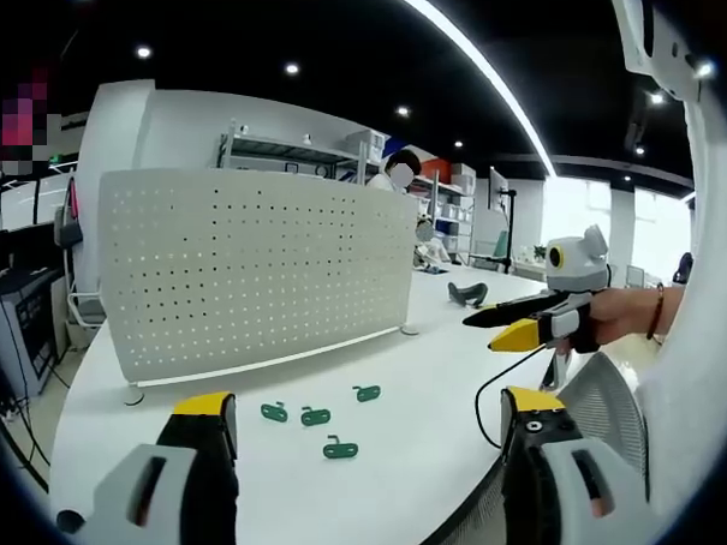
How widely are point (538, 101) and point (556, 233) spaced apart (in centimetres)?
309.5

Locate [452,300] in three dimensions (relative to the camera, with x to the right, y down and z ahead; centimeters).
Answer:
(37.0, 11.7, 101.1)

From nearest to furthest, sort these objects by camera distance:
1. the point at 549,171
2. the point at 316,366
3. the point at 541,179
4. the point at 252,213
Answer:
the point at 252,213
the point at 316,366
the point at 549,171
the point at 541,179

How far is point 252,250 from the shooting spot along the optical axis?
16.18 inches

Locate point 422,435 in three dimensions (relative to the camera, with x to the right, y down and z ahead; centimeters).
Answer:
(8.6, 23.6, 30.7)

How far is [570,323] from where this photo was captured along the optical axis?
0.154 meters

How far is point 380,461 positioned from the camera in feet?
0.847

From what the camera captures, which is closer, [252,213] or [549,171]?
[252,213]

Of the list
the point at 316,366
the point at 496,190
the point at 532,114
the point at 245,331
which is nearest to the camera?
the point at 245,331

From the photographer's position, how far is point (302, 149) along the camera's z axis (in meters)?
2.369

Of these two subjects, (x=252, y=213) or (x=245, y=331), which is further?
(x=245, y=331)

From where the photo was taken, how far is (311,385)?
0.419m

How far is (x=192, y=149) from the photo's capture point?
77.60 inches

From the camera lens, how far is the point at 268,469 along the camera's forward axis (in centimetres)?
22.3

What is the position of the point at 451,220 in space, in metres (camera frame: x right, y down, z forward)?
(1.564, -0.935, 4.290)

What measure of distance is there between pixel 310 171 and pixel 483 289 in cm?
268.9

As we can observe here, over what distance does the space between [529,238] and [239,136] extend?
18.231 ft

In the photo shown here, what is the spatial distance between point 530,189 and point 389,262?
5766 millimetres

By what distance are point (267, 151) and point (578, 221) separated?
18.942 feet

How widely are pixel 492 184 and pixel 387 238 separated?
1.713 meters

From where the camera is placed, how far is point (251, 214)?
1.302ft

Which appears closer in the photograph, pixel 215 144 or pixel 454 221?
pixel 215 144

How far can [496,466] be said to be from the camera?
233 millimetres
